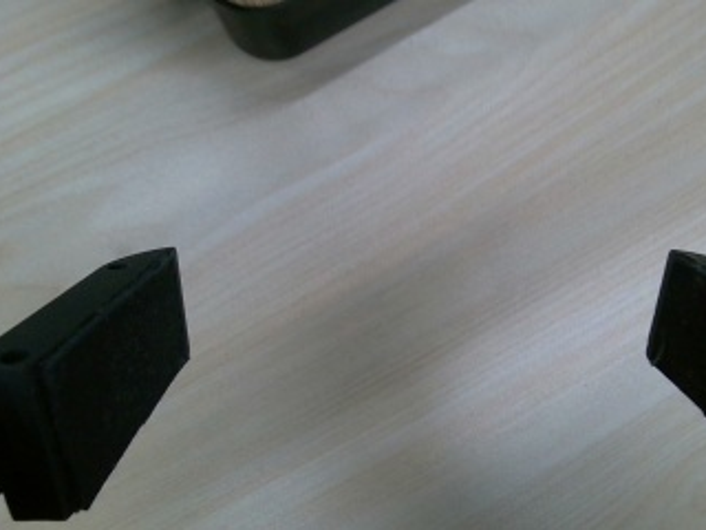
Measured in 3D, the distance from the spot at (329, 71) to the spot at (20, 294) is 12.5 cm.
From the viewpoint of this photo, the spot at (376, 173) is 15.9 cm away.
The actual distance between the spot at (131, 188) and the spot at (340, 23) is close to 8.8 cm.
